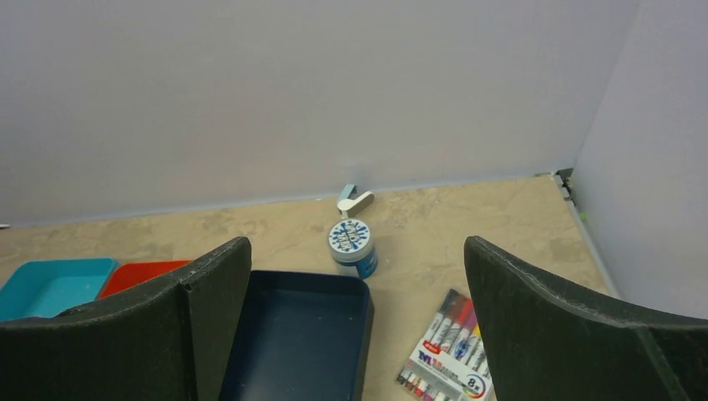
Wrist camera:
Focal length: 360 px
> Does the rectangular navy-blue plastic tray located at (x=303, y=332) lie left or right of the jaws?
left
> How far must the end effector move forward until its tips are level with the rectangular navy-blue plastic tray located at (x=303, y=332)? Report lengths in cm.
9
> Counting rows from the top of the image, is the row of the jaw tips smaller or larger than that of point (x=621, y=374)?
smaller
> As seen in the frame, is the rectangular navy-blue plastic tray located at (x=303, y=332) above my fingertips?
no
